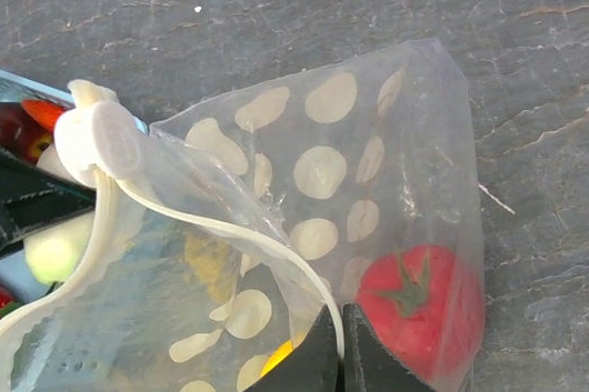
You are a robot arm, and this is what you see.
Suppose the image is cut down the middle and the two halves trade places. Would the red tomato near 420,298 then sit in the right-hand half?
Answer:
no
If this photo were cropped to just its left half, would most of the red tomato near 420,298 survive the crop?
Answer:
no
